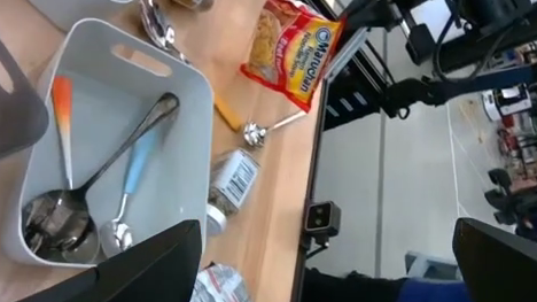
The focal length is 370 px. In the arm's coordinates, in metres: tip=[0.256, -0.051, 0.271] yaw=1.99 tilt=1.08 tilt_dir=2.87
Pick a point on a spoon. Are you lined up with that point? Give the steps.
Spoon: pixel (59, 223)
Where the gripper would land if lowered vertically: (23, 290)
Error right in the picture ~ 0.005 m
Error up in the picture ~ 0.049 m
Picture right, in the arm's axes = (cos(yaw), sin(yaw)) = (cos(1.99), sin(1.99)) = (-0.407, 0.913)
Picture up, in the arm's axes = (-sin(yaw), cos(yaw)) = (-0.913, -0.407)
Move = error right * picture right + error up * picture up = 0.005 * (-0.407, 0.913) + 0.049 * (-0.913, -0.407) = (-0.047, -0.015) m
Goal = tip + move = (0.256, -0.051) + (-0.047, -0.015) = (0.209, -0.066) m
Length of the move = sqrt((-0.047)**2 + (-0.015)**2) = 0.049 m
Lined up (within 0.02 m)? 0.049 >= 0.02, so no
